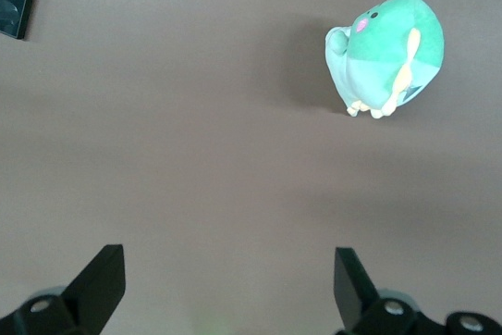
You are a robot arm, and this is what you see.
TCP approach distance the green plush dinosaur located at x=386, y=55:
0.23 m
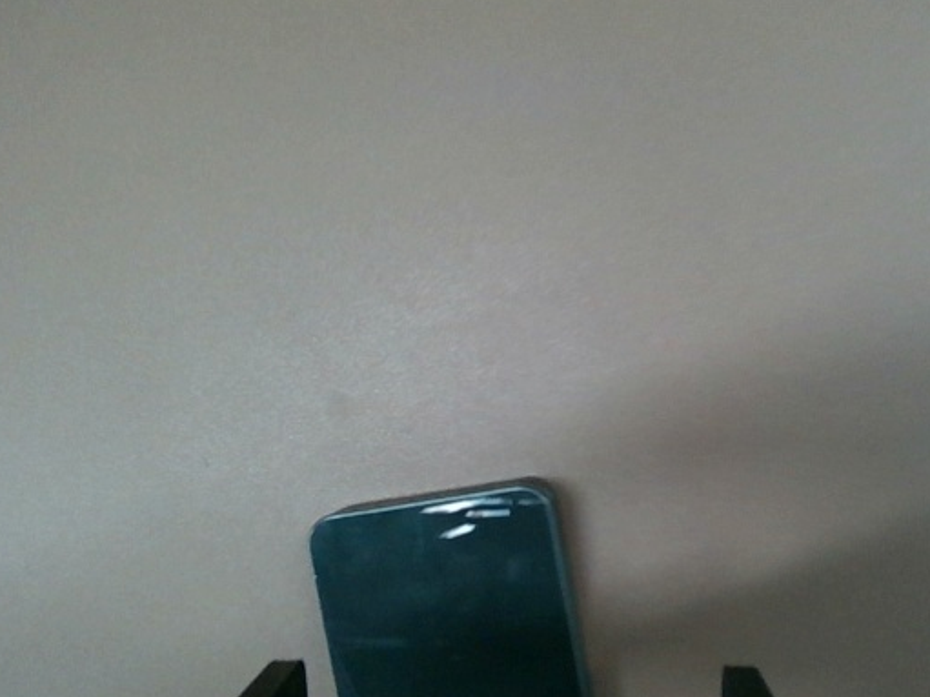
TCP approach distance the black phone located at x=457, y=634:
0.04 m
